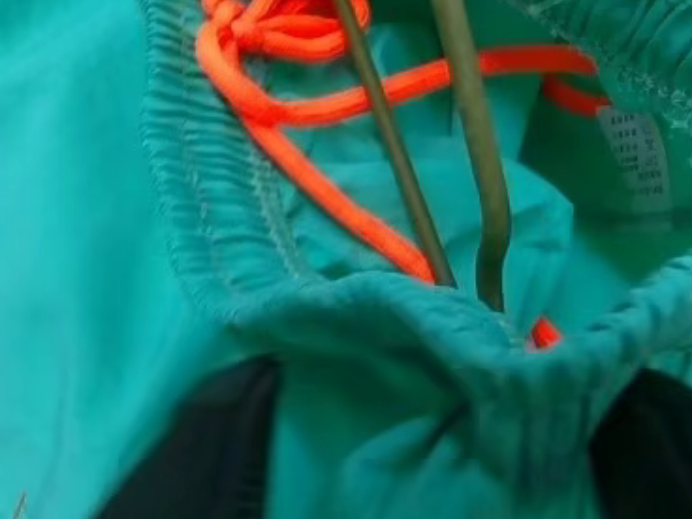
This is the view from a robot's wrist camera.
> Give the depth of the orange drawstring at (294, 42) relative to the camera. Answer in centimetres.
13.2
> Tell me how far into the scene the spot at (286, 55) sits, measured from the camera. Answer in centimetres.
13.3
> distance camera the spot at (209, 266)
Answer in centimetres.
11.3
> What's the distance to the spot at (117, 341) from the camera position (centimetres)?
13.5
